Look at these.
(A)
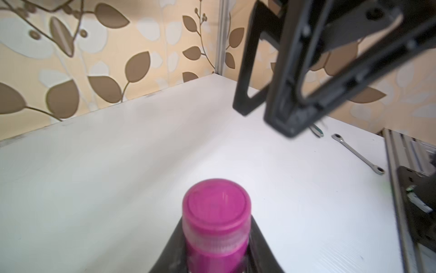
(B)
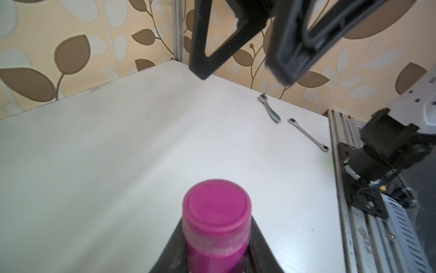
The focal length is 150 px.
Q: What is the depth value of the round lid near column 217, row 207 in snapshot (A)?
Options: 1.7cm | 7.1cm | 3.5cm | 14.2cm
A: 7.1cm
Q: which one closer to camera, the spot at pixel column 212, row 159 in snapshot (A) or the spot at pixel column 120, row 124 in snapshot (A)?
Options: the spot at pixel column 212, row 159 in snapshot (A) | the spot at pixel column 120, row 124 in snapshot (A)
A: the spot at pixel column 212, row 159 in snapshot (A)
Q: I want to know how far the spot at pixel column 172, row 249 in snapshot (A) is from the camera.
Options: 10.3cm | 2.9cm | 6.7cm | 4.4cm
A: 6.7cm
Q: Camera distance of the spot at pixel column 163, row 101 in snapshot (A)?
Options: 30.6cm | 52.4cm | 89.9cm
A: 52.4cm
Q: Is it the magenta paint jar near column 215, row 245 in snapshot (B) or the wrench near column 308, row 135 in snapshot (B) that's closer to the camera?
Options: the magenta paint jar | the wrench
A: the magenta paint jar
